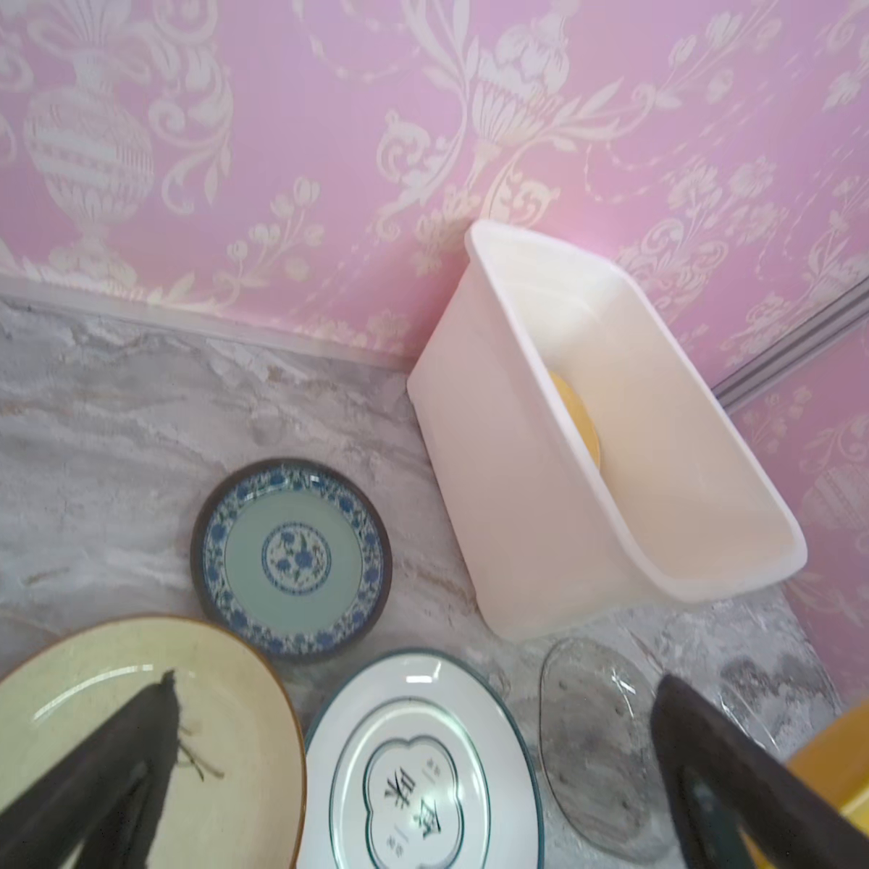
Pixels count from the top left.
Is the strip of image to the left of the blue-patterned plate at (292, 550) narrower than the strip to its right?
yes
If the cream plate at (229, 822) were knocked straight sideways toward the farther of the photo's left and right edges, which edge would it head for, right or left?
right
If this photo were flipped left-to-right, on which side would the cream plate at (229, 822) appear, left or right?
right
